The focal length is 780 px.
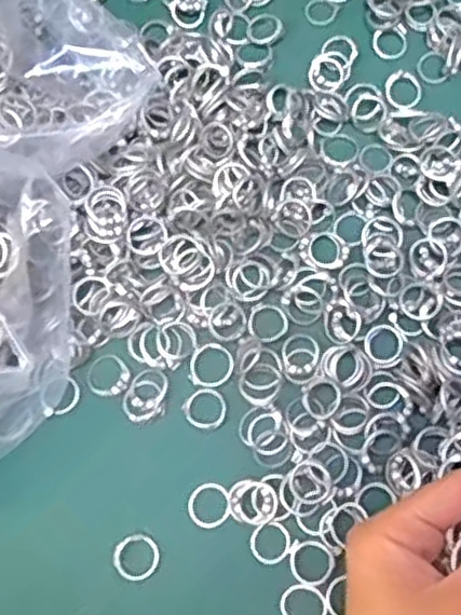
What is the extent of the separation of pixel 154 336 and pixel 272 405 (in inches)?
2.79

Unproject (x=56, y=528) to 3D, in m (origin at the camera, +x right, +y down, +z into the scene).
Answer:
(-0.082, 0.105, 0.396)

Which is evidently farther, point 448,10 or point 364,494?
point 448,10

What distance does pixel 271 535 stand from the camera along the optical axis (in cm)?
37.7

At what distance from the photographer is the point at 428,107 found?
0.427 m

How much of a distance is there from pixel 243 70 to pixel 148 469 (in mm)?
224

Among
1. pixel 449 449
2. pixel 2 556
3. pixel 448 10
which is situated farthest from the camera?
pixel 448 10

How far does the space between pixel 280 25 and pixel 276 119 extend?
0.216 ft

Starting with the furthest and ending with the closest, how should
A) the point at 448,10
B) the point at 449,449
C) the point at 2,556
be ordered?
the point at 448,10, the point at 2,556, the point at 449,449

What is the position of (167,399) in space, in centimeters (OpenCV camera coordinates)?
(-3.0, 4.5, 40.1)

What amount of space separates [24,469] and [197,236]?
5.66 inches

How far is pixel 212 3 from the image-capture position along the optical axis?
1.508 ft

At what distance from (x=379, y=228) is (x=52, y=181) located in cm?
17.1

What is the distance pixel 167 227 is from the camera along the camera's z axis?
0.415 metres

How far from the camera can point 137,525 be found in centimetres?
38.8

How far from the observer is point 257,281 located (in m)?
0.408

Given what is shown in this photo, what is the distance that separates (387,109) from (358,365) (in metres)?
0.146

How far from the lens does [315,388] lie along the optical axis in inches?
15.43

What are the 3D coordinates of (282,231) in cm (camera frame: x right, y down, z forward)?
(2.8, -4.1, 41.4)

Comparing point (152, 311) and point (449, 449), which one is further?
point (152, 311)

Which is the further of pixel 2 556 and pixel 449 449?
pixel 2 556

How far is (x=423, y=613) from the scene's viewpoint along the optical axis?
24.9 centimetres

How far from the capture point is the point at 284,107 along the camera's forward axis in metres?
0.429
